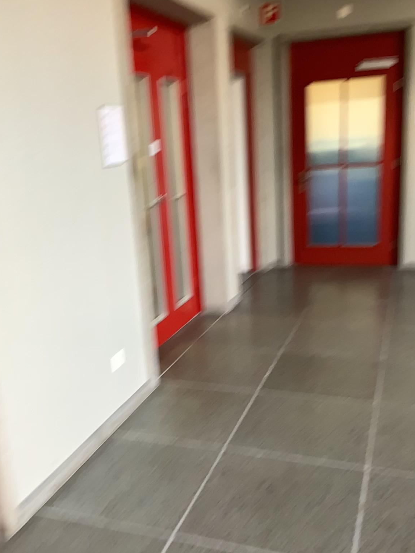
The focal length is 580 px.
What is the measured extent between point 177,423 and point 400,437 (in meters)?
1.18

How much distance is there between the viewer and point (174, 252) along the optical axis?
4711mm

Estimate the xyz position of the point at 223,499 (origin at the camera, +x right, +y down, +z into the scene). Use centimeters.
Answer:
(7, 97, 250)

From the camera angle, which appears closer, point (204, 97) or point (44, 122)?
point (44, 122)

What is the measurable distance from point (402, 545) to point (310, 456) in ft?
2.26

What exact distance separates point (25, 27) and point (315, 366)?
2652 millimetres

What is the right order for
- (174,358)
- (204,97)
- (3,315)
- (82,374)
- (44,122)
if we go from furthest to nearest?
(204,97), (174,358), (82,374), (44,122), (3,315)

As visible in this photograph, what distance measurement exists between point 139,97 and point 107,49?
0.90m

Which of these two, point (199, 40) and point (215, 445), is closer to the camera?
point (215, 445)

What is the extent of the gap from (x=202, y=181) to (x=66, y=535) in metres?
3.29

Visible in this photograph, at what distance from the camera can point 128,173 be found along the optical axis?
3.39m

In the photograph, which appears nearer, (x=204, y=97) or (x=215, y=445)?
(x=215, y=445)

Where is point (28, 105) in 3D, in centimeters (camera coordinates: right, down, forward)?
(-76, -72, 246)

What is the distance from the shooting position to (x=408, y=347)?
13.4 ft

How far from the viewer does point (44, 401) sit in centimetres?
262

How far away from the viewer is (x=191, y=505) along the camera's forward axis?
97.4 inches

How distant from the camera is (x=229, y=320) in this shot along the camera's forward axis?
16.2 feet

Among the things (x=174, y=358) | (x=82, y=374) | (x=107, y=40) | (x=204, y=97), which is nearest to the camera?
(x=82, y=374)

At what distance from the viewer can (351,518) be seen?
2342 mm

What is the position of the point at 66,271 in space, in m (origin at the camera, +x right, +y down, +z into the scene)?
(-0.68, -0.02, 2.76)

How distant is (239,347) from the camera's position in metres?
4.32

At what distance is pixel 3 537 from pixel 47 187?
1491 mm

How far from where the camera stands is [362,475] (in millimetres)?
2625
